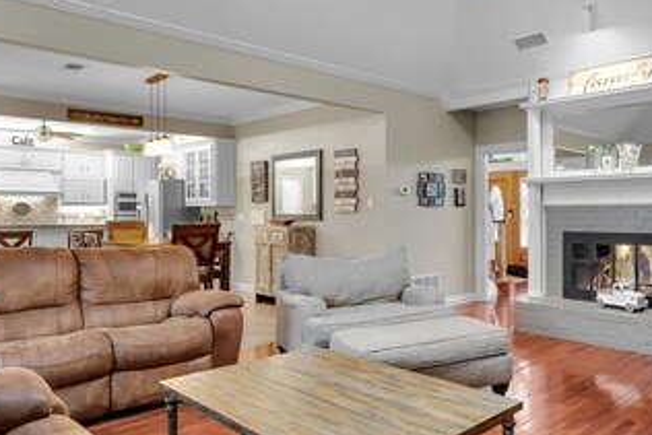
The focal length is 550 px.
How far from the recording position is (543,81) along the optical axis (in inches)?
214

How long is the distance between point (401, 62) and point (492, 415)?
15.6ft

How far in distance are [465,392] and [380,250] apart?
14.2 ft

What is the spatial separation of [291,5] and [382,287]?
254cm

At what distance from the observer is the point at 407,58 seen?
597cm

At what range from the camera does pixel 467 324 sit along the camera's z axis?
11.6 feet

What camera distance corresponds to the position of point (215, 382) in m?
2.48

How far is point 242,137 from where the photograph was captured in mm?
8977

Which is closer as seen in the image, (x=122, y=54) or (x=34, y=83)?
(x=122, y=54)

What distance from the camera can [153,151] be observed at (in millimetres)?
7554

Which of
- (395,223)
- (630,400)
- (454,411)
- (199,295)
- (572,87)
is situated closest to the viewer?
(454,411)

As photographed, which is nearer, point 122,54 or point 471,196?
point 122,54

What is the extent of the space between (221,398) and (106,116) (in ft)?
22.1

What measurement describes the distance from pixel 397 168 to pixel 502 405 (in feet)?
15.3

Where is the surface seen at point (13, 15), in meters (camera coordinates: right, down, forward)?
(-2.04, -1.37, 4.26)

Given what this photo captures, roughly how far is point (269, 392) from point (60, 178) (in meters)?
8.55

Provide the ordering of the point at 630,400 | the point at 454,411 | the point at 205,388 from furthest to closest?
1. the point at 630,400
2. the point at 205,388
3. the point at 454,411

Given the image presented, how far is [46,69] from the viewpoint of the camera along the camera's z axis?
6.49 meters

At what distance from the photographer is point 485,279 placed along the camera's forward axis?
7095 mm

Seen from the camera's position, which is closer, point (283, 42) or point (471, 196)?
point (283, 42)

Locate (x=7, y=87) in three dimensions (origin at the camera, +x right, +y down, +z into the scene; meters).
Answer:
(-3.64, -1.53, 7.44)

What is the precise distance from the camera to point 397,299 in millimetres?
4650

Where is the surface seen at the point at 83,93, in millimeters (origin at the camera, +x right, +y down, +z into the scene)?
(-2879, -1526, 7605)
